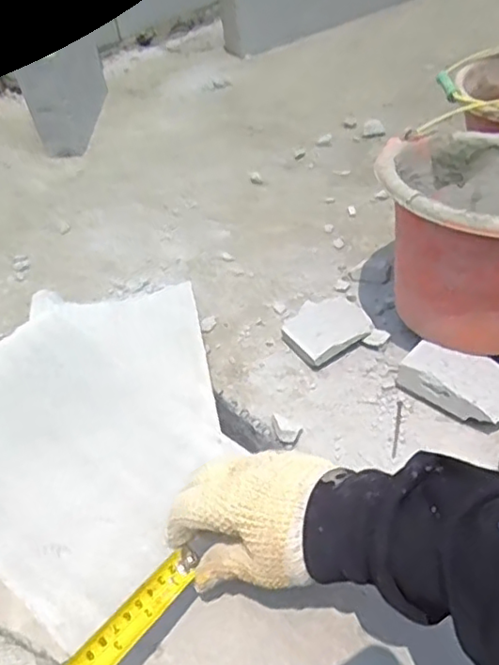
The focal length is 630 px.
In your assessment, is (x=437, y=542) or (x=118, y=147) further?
(x=118, y=147)

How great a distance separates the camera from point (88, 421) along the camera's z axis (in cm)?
56.2

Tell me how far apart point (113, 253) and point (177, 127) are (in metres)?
0.413

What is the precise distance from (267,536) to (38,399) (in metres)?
0.302

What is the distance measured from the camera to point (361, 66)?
4.972ft

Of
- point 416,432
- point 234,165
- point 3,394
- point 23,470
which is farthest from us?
point 234,165

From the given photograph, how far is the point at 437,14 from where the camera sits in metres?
1.780

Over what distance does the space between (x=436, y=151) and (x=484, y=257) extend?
9.49 inches

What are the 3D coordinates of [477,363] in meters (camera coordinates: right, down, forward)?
(0.268, 0.036, 0.727)

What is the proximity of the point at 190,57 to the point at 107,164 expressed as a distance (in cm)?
53.4

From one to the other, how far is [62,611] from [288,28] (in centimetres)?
150.5

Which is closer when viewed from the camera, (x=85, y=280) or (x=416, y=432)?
(x=416, y=432)

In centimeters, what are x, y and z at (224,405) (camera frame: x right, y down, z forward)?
(-3.0, 8.8, 76.1)

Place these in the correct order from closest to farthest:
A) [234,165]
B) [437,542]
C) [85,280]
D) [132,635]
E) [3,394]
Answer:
1. [437,542]
2. [132,635]
3. [3,394]
4. [85,280]
5. [234,165]

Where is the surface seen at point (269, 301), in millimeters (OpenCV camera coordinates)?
(28, -43, 889)

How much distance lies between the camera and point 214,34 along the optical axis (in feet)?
5.393

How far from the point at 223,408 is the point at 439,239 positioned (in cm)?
31.4

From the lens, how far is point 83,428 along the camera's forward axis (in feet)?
1.825

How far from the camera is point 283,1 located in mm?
1531

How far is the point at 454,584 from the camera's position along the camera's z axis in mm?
306

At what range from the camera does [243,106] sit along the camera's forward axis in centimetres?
134.6

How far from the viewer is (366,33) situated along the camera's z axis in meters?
1.664

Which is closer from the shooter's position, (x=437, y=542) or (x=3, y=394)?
(x=437, y=542)
